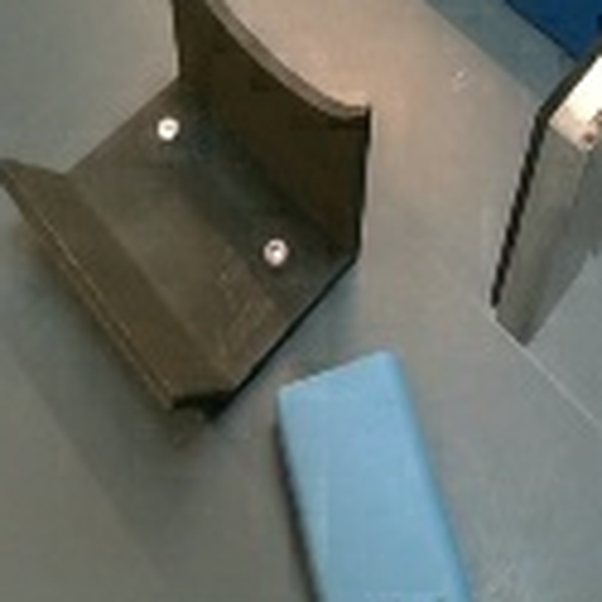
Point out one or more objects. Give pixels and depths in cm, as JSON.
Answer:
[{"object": "fixture", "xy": [195, 219], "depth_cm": 34.2}]

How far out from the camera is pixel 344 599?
0.262 metres

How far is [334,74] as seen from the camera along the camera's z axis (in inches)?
15.31

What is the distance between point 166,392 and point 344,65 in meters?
0.182

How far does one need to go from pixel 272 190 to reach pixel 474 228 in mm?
95

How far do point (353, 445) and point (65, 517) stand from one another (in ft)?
0.370

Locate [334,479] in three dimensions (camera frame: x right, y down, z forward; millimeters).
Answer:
(13, 49, 279)

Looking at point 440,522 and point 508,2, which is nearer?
point 440,522

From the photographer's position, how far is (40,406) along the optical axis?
312mm

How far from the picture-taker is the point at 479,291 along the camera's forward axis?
33.5 centimetres

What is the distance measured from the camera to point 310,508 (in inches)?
10.81

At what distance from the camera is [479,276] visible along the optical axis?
0.338 meters

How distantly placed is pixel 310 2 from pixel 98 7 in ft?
0.383

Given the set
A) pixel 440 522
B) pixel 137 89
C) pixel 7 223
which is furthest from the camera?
pixel 137 89

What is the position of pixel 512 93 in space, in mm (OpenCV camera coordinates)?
(110, -81, 384)

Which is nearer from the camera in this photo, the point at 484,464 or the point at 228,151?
the point at 484,464

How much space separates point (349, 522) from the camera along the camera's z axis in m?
0.273

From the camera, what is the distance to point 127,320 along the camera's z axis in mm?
292
